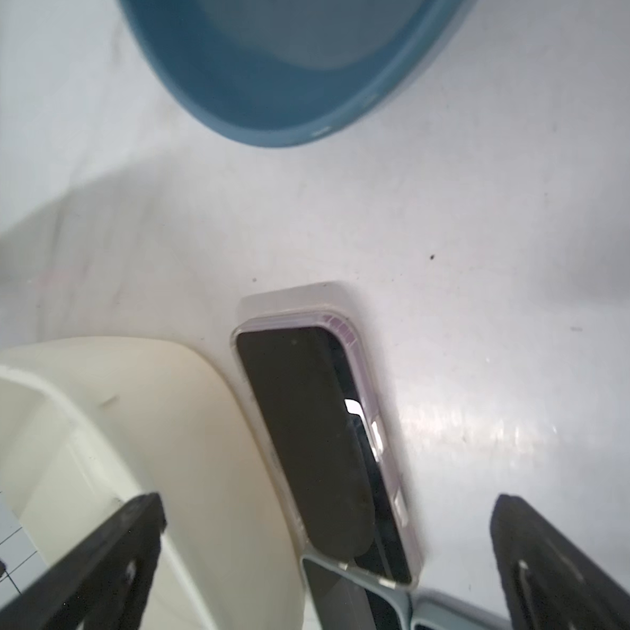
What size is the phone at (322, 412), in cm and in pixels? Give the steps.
Physical span ≈ 14.8 cm
Endpoints: (286, 314), (385, 578)
Apparent span = sqrt((385 - 286)^2 + (578 - 314)^2) = 282 px
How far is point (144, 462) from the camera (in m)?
0.15
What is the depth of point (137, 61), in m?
0.17
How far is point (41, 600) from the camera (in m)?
0.06
